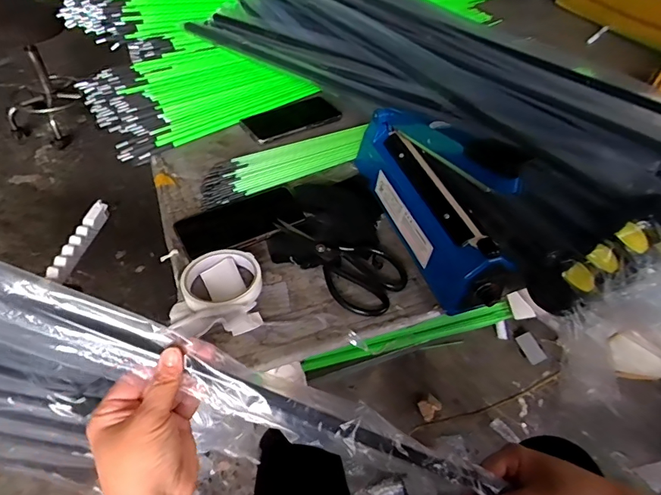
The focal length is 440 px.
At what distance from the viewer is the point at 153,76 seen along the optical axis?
77.6 centimetres

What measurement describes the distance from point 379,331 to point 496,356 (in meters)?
0.88

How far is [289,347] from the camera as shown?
0.46 meters

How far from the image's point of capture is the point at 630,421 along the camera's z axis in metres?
1.07

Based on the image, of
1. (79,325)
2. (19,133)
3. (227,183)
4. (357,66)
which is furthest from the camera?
(19,133)

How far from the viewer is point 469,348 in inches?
49.31

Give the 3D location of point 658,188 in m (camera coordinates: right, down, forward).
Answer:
(0.329, -0.059, 0.440)

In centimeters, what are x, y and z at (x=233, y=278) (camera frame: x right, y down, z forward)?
(-11.3, 3.6, 50.8)

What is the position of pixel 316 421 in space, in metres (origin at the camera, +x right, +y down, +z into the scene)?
(-0.011, 0.139, 0.350)

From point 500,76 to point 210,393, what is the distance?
0.54 meters

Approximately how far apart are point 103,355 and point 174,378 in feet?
0.19

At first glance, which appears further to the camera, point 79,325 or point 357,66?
point 357,66

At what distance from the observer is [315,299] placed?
1.648 feet

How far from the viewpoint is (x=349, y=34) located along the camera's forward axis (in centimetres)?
75.6

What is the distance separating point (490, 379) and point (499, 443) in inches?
6.71

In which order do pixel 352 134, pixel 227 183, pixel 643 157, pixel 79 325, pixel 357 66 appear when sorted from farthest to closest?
1. pixel 357 66
2. pixel 352 134
3. pixel 227 183
4. pixel 643 157
5. pixel 79 325

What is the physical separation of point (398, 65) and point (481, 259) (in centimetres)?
36.6

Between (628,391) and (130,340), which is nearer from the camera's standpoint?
(130,340)

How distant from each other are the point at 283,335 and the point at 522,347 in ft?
3.12

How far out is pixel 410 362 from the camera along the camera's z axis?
4.040 feet

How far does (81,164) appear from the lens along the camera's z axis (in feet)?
5.74

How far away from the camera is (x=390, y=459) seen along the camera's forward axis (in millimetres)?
359

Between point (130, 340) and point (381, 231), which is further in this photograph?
point (381, 231)
